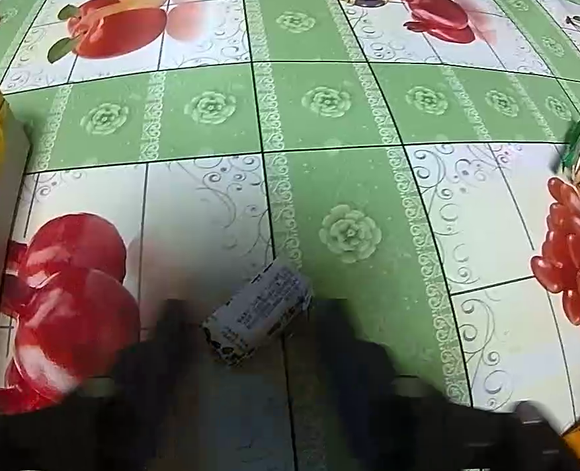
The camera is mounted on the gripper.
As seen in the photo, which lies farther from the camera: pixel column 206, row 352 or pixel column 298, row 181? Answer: pixel column 298, row 181
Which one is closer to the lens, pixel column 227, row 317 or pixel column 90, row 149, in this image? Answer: pixel column 227, row 317
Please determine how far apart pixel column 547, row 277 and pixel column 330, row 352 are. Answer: 10.4 centimetres
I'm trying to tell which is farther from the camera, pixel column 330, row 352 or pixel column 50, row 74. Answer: pixel column 50, row 74
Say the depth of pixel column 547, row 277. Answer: 14.5 centimetres
